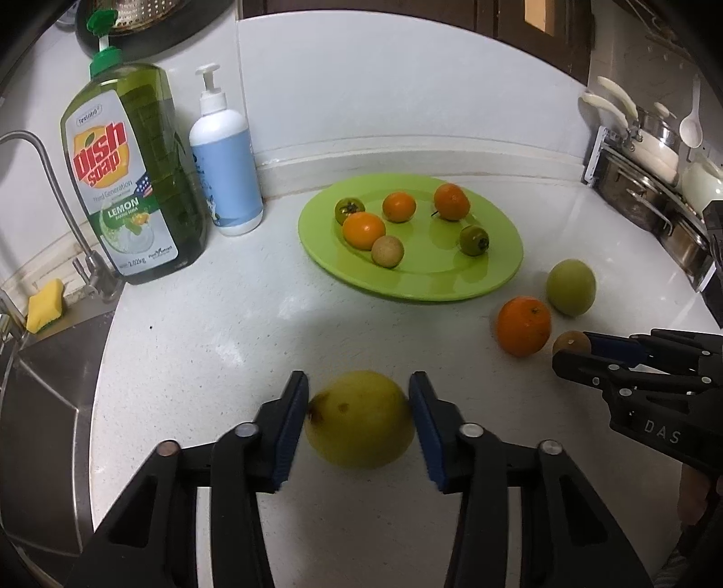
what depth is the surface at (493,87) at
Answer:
Roughly 29.2 cm
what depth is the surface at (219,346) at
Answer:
Roughly 18.3 cm
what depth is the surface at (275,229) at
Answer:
Roughly 28.1 cm
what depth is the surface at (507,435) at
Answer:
Roughly 13.7 cm
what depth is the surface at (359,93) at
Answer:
Roughly 27.3 cm
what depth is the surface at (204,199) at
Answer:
Roughly 25.7 cm
